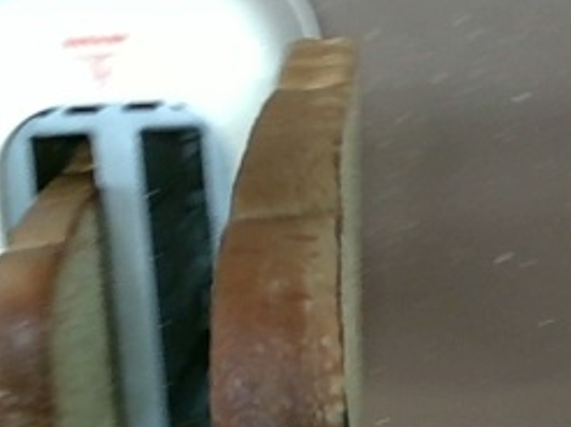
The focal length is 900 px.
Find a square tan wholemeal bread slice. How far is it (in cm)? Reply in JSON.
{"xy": [284, 279], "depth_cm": 12.8}
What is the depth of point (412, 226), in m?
0.50
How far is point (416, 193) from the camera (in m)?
0.49
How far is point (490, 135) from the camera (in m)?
0.49
